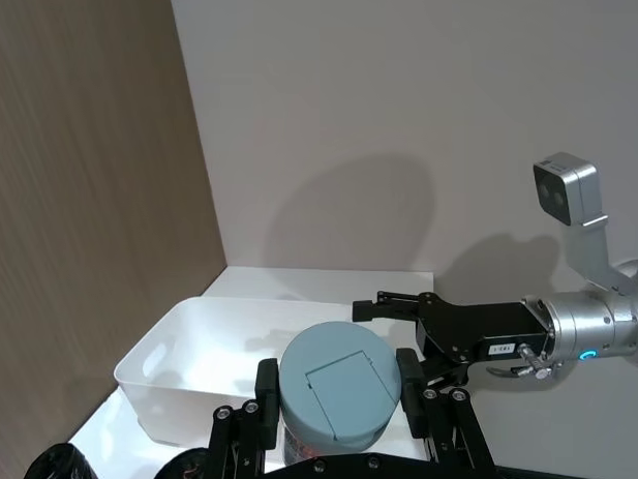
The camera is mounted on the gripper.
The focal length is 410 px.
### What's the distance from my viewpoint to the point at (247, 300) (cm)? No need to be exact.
63 cm.

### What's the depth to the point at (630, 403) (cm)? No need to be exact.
93 cm.

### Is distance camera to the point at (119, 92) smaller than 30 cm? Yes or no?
No.

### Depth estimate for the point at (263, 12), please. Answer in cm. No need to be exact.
71 cm.

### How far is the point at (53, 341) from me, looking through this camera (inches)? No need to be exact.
21 in.

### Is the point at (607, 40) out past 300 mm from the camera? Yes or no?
Yes.

